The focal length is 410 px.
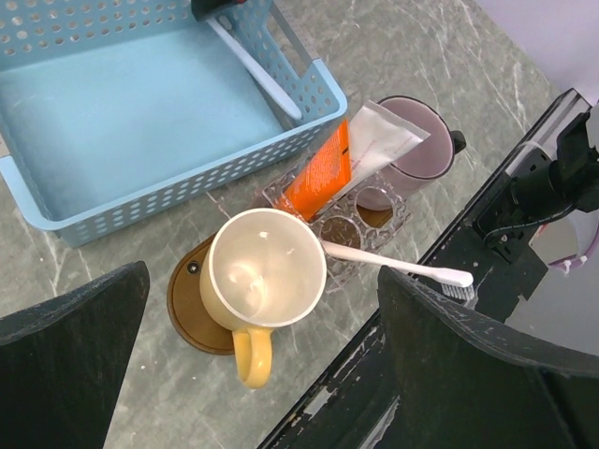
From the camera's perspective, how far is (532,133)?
63.0 cm

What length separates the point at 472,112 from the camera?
59.5 centimetres

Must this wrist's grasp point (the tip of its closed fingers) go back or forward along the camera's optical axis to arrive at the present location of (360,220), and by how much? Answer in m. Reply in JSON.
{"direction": "forward", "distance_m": 0.182}

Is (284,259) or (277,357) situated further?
(277,357)

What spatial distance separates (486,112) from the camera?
607mm

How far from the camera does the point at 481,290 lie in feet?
1.587

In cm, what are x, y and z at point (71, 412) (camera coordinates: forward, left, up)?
(9.3, 5.5, -4.5)

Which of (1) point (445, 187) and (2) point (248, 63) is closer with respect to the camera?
(2) point (248, 63)

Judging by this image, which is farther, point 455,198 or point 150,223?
point 455,198

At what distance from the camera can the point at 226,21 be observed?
474 mm

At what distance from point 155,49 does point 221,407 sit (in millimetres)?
375

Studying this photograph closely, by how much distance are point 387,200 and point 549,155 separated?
39.5 centimetres

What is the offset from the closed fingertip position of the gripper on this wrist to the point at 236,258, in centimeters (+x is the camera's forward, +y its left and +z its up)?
(18.8, 3.9, -1.0)

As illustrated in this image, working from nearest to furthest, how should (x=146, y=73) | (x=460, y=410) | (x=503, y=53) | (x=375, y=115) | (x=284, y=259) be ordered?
(x=460, y=410) < (x=375, y=115) < (x=284, y=259) < (x=146, y=73) < (x=503, y=53)

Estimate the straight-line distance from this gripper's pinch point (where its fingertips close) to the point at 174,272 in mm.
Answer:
215

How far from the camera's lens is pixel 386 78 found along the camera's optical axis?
0.555 metres

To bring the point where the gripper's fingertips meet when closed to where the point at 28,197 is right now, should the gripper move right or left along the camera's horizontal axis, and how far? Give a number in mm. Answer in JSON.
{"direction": "left", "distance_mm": 172}

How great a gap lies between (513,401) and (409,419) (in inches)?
2.21

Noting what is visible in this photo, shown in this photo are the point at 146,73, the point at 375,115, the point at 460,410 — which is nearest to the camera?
the point at 460,410

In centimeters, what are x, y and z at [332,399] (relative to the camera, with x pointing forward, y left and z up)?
(38.1, -3.1, -16.6)

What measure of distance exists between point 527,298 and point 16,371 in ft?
1.802

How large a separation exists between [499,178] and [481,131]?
74 mm

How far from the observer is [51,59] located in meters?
0.388

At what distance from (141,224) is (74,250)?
6.2 cm

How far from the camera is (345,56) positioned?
542mm

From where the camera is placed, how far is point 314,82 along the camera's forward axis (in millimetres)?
412

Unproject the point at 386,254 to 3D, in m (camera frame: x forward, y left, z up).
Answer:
(0.458, -0.096, -0.034)
